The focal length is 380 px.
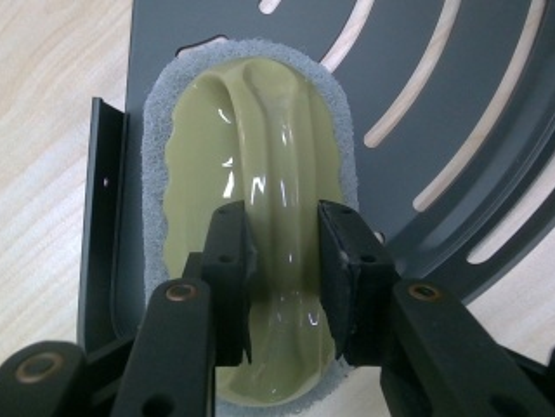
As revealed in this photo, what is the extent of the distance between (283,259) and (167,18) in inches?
5.46

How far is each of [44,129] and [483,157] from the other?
0.216m

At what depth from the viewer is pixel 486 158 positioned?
0.195m

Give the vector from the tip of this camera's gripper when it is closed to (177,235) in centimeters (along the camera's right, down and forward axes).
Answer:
(-3.1, 0.1, 0.0)

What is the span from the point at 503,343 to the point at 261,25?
0.670ft

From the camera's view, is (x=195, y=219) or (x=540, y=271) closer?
(x=195, y=219)

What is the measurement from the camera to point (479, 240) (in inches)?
7.55

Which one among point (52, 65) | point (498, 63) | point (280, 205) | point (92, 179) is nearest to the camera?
point (280, 205)

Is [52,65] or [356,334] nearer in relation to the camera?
[356,334]

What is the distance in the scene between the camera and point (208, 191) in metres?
0.107

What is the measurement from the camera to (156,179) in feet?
0.421

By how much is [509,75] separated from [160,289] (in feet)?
0.653

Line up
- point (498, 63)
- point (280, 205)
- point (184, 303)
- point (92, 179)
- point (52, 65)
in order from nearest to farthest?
point (184, 303) → point (280, 205) → point (92, 179) → point (52, 65) → point (498, 63)

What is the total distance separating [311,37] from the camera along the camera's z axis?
18.1cm

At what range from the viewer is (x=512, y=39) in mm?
190

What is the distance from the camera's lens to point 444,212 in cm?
19.5

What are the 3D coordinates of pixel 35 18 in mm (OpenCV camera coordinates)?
(-114, -90, 167)

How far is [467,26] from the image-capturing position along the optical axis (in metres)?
0.188

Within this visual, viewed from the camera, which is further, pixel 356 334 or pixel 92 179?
pixel 92 179

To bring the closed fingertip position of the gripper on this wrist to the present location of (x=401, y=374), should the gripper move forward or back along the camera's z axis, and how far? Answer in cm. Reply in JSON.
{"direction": "back", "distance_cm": 4.1}

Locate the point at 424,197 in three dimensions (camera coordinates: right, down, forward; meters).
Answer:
(0.072, -0.006, 0.194)

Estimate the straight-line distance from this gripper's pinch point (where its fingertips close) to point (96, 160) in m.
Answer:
0.080

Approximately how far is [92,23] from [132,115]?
47 millimetres

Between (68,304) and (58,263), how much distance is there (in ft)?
0.072

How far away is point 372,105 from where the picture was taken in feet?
0.614

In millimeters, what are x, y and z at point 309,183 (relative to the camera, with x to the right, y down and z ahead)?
(8, -7, 100)

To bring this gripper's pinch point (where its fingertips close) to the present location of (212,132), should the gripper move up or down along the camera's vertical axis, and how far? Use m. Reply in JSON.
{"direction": "up", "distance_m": 0.029}
